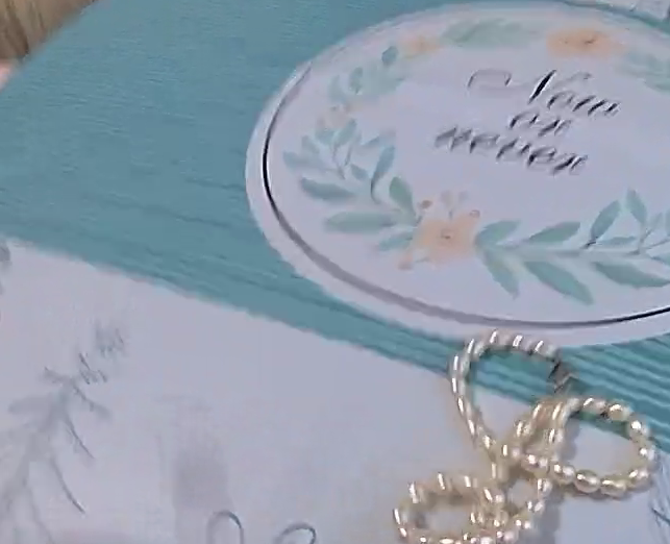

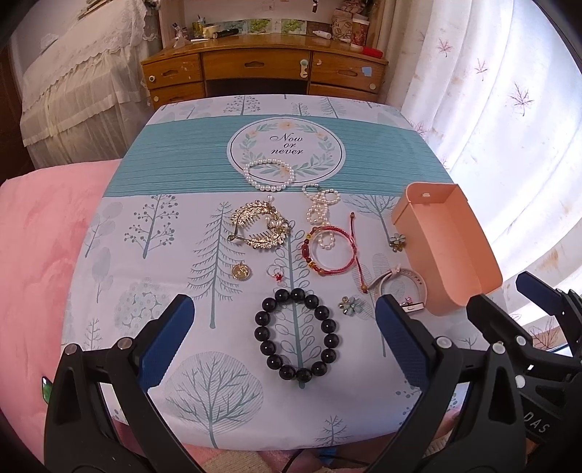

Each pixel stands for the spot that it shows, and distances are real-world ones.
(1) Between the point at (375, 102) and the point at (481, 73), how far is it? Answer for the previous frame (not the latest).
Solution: 46 millimetres
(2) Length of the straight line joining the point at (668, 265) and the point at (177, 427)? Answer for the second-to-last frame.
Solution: 147 millimetres
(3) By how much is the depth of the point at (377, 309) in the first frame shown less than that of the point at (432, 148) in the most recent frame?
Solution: 371 millimetres
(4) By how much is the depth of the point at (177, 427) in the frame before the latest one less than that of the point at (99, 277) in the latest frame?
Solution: 53 millimetres
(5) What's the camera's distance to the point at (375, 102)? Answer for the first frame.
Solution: 248 millimetres
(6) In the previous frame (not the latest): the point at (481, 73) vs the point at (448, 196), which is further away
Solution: the point at (481, 73)
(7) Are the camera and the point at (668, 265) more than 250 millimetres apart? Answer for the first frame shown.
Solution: nope
